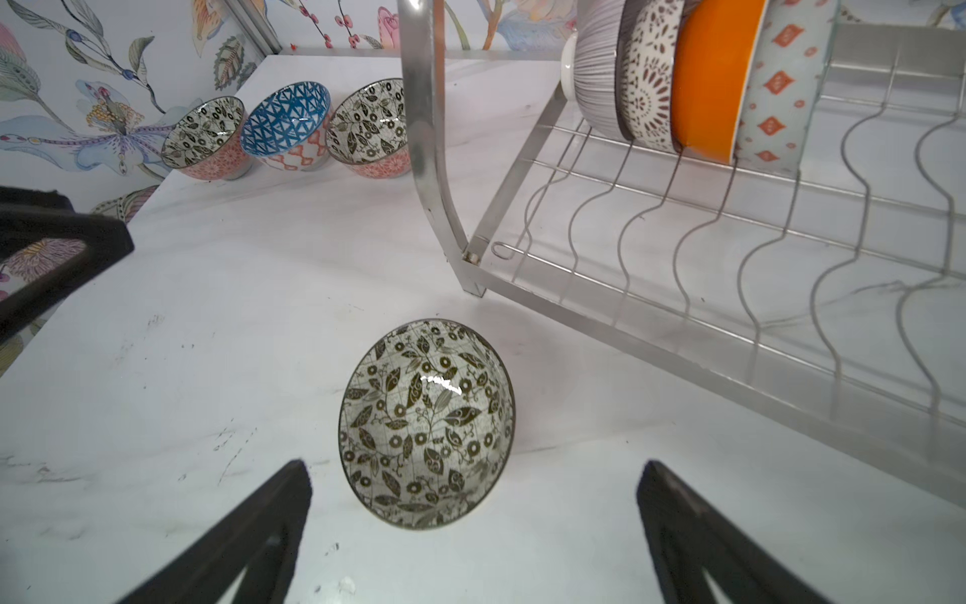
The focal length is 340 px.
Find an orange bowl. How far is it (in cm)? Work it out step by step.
Position in the image: (713, 78)
Opposite edges: (674, 66), (746, 82)
Size in pixels = √((746 - 674)² + (82 - 66)²) = 74 px
Actual size ≈ 4.5 cm
Depth = focal length · actual size / size in pixels = 340 · 4.5 / 74 = 20.7 cm
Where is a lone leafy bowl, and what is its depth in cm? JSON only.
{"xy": [426, 423], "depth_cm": 26.2}
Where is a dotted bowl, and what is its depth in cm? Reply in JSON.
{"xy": [650, 73], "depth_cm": 22.3}
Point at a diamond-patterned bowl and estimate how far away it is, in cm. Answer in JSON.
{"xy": [781, 83], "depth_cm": 19.3}
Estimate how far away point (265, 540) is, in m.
0.076
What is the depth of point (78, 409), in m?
0.356
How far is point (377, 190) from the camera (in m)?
0.392
